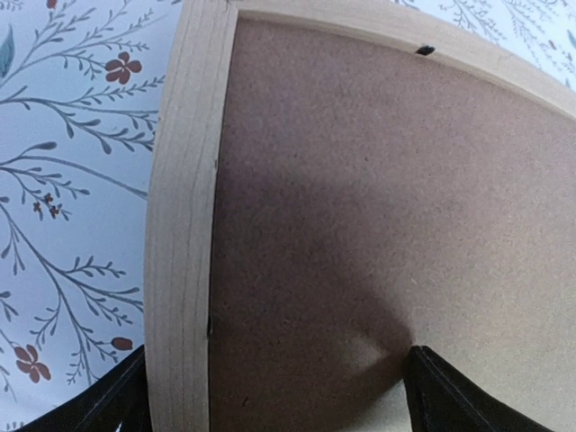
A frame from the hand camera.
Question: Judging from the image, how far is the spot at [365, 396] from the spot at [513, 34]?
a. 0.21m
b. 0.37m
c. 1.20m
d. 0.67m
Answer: a

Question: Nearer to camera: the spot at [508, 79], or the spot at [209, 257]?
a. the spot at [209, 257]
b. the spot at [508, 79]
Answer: a

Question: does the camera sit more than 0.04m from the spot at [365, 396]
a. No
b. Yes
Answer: b

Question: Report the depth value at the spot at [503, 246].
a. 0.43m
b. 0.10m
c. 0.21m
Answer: b

